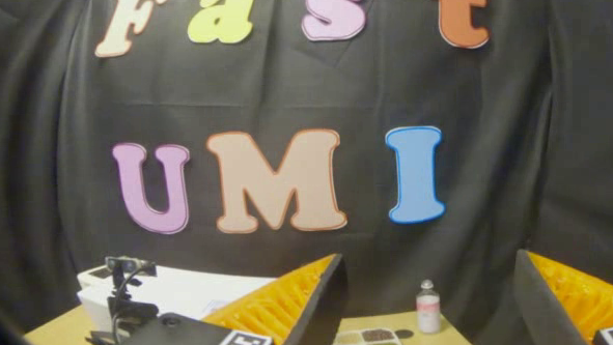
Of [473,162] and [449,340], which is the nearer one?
[449,340]

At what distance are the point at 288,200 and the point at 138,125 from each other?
516 millimetres

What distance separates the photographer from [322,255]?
969 millimetres

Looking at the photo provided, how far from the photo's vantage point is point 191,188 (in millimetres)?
951

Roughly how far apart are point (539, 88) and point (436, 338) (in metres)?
0.947

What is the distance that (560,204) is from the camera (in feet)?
2.557

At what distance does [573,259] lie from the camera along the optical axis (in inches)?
28.02

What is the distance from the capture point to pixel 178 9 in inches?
35.89

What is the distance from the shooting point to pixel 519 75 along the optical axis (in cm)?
85.3

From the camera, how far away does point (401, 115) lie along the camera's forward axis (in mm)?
927

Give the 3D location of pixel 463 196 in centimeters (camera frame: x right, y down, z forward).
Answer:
(45.9, 9.3, 92.3)

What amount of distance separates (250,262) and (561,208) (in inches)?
37.47

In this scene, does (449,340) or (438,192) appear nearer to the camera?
(449,340)

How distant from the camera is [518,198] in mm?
909

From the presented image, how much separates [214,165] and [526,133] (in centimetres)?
97.2

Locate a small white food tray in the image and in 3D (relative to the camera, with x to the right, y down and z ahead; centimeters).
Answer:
[370, 343], at (11.9, 51.4, 77.0)

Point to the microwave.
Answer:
(195, 288)

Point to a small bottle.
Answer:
[429, 307]

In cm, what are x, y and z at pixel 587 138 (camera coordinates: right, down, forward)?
(76.2, -7.9, 68.0)
